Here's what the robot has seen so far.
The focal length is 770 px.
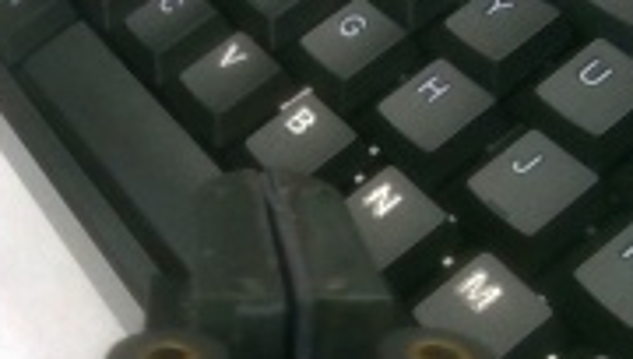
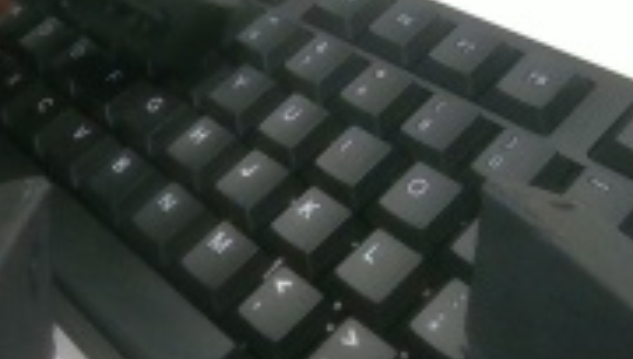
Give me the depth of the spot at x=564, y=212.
0.091 m.
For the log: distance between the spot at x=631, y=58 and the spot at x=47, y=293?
0.175 m.
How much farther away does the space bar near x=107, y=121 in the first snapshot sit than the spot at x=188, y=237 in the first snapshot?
0.027 m.
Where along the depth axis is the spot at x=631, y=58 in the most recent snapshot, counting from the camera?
0.215 m.
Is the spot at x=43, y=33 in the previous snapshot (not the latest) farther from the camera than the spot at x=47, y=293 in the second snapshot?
Yes.
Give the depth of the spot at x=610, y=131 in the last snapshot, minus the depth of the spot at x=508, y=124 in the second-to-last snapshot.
0.053 m.
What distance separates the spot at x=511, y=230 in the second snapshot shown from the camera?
0.091 m.
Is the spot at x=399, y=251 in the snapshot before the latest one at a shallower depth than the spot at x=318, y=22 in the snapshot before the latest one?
Yes.
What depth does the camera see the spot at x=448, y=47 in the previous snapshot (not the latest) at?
0.131 m.
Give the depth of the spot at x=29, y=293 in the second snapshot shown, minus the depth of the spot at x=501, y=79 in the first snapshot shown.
-0.040 m.
